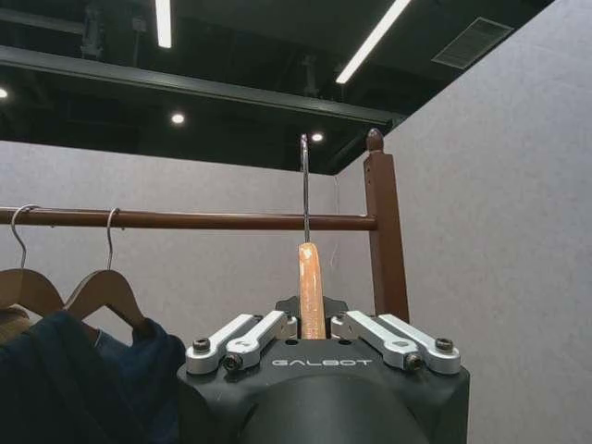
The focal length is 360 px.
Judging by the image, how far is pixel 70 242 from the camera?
1100 mm

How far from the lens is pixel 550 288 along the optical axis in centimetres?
73.9

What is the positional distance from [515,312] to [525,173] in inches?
12.21

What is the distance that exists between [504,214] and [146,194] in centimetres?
105.9

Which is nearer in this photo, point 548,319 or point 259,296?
point 548,319

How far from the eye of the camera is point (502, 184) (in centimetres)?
84.9

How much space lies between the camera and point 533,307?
30.30 inches

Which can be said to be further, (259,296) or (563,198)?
(259,296)

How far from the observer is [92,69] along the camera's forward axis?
2.551 m

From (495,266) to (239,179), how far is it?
0.844 m

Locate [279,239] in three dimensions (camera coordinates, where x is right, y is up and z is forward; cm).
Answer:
(-4.4, -5.0, 129.4)

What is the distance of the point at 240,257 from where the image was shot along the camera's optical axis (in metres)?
1.214

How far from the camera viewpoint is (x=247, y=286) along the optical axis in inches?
47.64

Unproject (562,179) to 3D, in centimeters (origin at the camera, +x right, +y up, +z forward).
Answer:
(54.9, 9.2, 73.1)

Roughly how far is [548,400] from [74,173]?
1.390m

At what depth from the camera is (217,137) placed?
3.571 meters

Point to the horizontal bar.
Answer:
[185,220]

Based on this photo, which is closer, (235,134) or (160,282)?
(160,282)
